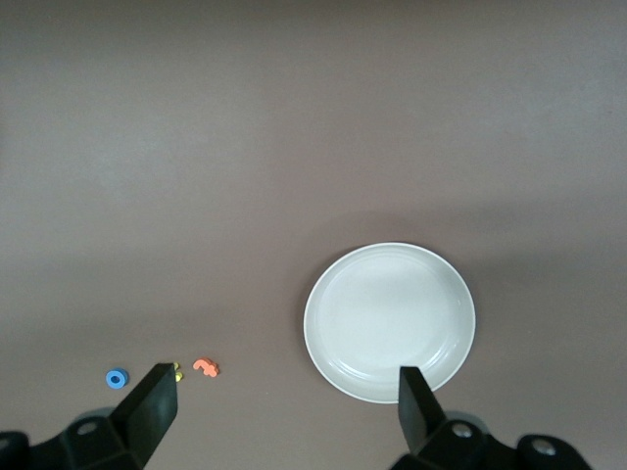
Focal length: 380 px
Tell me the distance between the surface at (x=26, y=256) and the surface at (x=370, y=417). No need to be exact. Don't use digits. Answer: Four hundred seventy-eight millimetres
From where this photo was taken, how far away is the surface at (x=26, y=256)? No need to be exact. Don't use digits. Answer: Four hundred sixty-five millimetres
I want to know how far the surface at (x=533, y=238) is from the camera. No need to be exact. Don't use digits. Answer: Four hundred forty millimetres
